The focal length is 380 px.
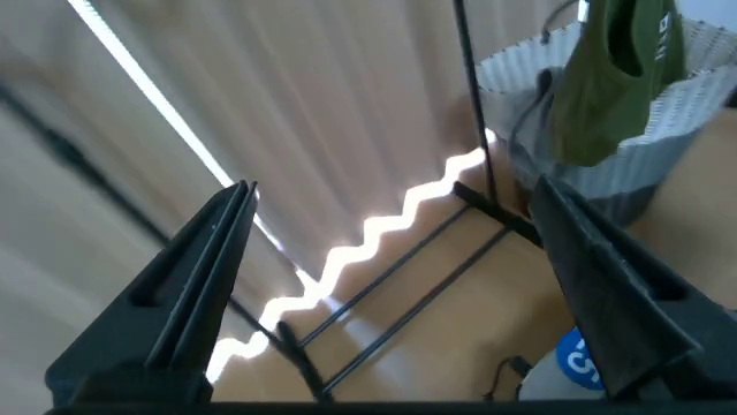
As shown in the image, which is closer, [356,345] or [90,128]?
[90,128]

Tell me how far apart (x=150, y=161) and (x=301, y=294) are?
62.4 cm

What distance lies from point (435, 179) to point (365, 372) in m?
0.687

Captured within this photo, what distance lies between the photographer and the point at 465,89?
1236 mm

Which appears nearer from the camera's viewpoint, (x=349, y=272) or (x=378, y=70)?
(x=378, y=70)

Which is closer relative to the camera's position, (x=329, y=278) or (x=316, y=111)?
(x=316, y=111)

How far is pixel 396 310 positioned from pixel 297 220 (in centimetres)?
39.1

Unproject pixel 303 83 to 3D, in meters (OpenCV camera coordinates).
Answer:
(-0.146, -0.291, 0.937)

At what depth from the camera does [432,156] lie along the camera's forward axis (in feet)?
4.245

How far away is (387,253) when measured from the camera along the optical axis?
1257 millimetres

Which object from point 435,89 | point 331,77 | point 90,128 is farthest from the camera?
point 435,89

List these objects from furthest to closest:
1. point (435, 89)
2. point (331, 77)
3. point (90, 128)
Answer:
point (435, 89) > point (331, 77) > point (90, 128)

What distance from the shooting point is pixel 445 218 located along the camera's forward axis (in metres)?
1.269

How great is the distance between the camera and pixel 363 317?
1.136 m

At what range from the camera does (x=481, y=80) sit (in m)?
0.999

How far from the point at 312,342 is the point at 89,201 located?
0.685m

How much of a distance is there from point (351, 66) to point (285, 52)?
0.590 feet

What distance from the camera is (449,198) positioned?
4.310ft

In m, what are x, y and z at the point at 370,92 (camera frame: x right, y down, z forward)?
(0.019, -0.300, 1.046)

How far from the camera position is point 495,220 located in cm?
119.5

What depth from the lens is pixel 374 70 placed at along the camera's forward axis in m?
1.028

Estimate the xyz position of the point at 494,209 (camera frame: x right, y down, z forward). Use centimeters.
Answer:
(41.4, 2.0, 120.5)

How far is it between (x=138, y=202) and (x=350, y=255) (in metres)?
0.653
